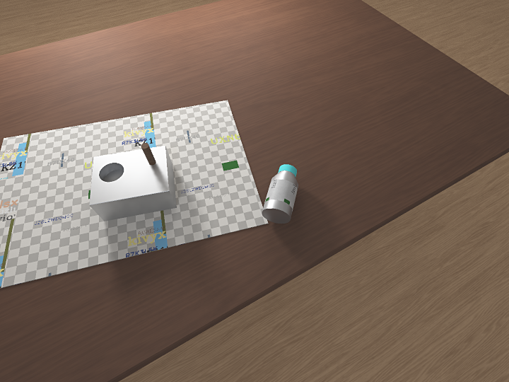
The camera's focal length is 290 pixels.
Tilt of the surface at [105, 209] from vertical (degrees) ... 0
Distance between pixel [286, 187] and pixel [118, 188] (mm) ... 249
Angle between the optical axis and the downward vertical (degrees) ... 33
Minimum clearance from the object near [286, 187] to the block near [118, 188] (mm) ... 138
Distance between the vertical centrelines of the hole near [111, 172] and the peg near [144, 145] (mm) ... 61
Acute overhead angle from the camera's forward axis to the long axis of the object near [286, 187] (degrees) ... 14
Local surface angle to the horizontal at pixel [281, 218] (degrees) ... 90
